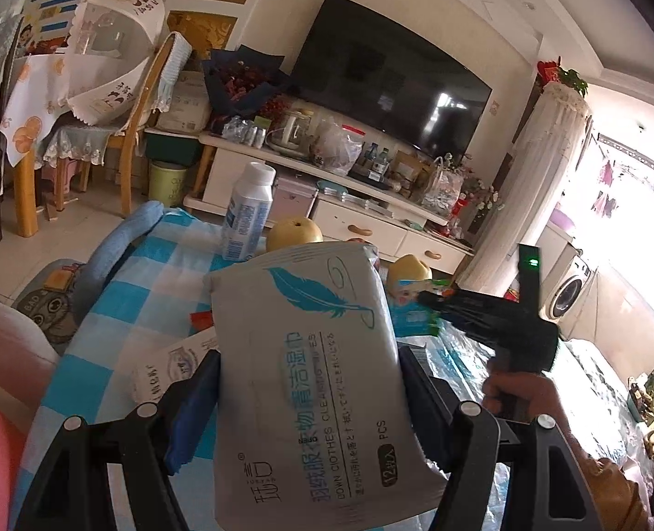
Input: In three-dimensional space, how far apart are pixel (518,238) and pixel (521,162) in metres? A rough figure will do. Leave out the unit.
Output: 0.5
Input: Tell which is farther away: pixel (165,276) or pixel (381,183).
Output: pixel (381,183)
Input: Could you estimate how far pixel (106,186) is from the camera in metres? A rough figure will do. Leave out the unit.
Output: 1.3
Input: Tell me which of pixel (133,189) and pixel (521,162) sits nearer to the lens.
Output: pixel (133,189)
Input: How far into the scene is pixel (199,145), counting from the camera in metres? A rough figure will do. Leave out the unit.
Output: 1.2
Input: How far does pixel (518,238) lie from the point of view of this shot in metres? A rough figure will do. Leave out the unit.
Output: 1.6
